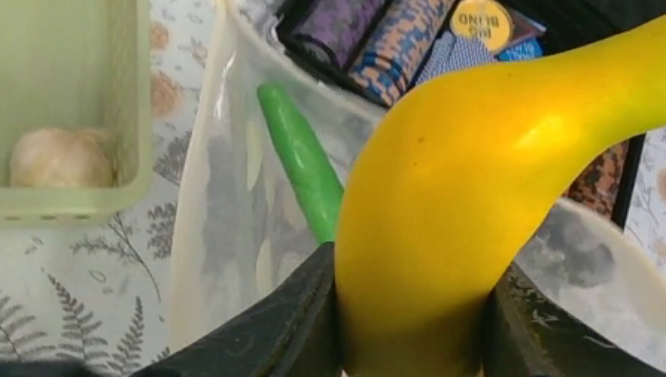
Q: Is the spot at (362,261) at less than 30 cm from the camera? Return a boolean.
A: true
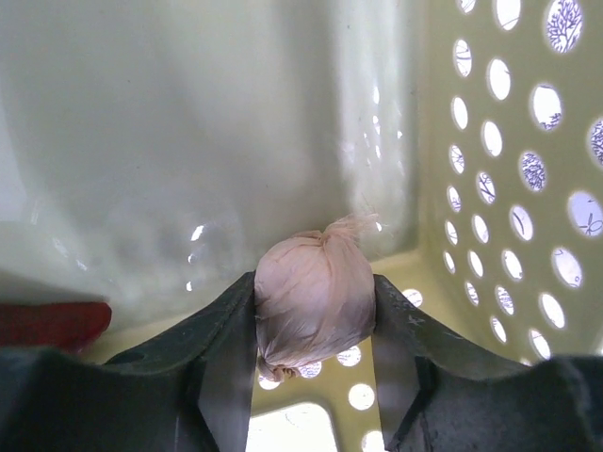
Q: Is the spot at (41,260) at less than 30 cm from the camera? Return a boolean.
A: true
